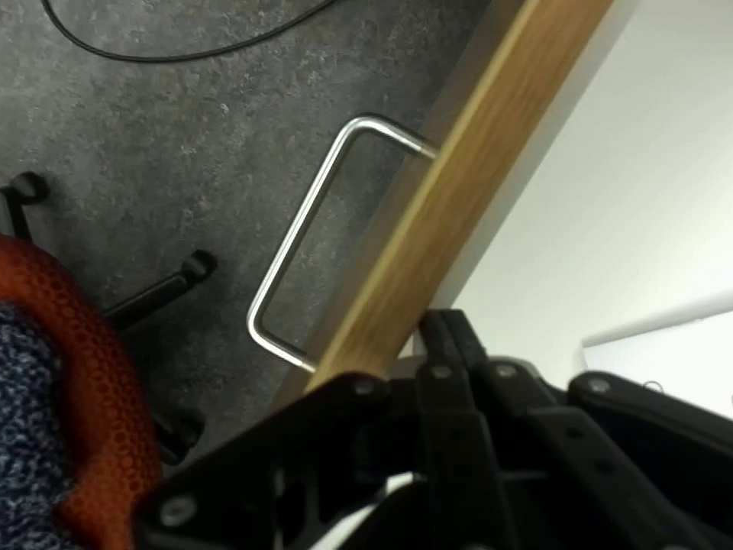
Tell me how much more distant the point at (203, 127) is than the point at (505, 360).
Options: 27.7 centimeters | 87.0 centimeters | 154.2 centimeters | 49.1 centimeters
87.0 centimeters

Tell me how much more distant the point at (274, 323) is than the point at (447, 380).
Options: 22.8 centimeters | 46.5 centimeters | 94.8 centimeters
94.8 centimeters

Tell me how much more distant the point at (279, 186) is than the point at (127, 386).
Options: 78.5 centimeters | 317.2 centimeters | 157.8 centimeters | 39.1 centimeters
39.1 centimeters

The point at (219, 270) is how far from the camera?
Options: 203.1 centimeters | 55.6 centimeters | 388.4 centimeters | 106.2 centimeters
106.2 centimeters

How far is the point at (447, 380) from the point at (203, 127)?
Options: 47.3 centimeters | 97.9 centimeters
97.9 centimeters

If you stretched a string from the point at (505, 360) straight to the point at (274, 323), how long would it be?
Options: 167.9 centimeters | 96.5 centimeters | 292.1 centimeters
96.5 centimeters

